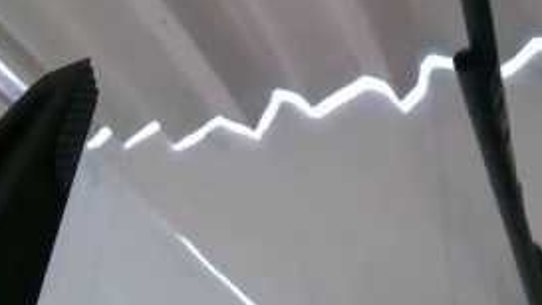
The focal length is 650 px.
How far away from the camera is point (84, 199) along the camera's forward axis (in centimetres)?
149.9

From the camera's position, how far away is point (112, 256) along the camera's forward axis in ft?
4.546

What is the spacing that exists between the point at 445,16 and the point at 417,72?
0.168m

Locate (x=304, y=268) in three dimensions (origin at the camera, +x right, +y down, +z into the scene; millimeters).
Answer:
(64, 215, 1225)

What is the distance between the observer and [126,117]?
1409mm

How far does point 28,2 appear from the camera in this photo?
114.2cm

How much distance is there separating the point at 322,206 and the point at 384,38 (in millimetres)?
352

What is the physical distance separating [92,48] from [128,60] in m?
0.072

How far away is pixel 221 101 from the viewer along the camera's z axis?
1358 mm

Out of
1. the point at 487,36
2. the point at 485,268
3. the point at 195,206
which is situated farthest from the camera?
the point at 195,206

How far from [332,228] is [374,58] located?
33.3cm

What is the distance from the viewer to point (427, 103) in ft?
4.215

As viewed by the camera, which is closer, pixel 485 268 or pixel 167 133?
pixel 485 268

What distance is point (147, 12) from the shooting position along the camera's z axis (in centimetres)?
114.6

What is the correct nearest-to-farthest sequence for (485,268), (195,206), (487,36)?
(487,36), (485,268), (195,206)

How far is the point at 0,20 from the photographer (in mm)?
1205

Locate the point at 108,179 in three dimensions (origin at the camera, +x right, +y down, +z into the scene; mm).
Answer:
(-371, 59, 1499)

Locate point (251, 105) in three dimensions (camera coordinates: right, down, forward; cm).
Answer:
(-4.1, -10.0, 136.6)

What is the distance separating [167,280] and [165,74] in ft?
1.349

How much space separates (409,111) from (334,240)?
0.981 ft

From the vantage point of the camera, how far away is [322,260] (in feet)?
4.009

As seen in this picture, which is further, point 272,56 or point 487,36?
point 272,56
